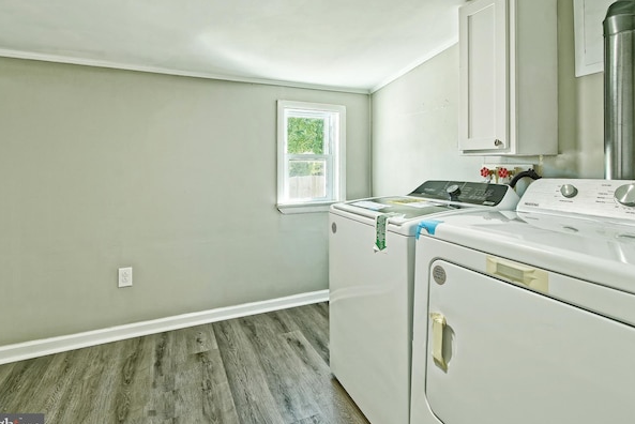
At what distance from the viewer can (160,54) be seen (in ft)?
6.88

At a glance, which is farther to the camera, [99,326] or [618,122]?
[99,326]

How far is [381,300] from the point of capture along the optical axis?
1392 mm

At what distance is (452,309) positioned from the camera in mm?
1023

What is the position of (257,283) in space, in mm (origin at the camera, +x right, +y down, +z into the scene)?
(-529, 624, 2775)

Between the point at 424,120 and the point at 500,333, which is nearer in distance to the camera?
the point at 500,333

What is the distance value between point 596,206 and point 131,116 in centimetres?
271

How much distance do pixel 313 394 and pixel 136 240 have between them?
1.68m

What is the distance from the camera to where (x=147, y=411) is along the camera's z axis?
1634 mm

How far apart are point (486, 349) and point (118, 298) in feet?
8.02

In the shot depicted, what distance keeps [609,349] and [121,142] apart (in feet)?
8.90

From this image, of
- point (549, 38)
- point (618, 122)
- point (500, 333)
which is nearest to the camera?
point (500, 333)

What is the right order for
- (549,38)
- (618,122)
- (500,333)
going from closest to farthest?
(500,333) < (618,122) < (549,38)

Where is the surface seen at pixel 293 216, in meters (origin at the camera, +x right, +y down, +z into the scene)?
(-0.22, 0.04, 2.87)

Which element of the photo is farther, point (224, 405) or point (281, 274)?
point (281, 274)

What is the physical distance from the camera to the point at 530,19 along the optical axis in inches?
55.2

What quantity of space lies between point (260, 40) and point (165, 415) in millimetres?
2177

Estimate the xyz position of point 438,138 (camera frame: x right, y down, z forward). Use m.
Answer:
(0.84, -0.51, 2.21)

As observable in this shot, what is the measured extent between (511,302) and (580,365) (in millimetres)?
181

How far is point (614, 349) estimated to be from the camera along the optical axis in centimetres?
64

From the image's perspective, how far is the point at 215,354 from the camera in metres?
2.14

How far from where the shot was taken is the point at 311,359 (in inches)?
82.6

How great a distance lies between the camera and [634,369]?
615 mm
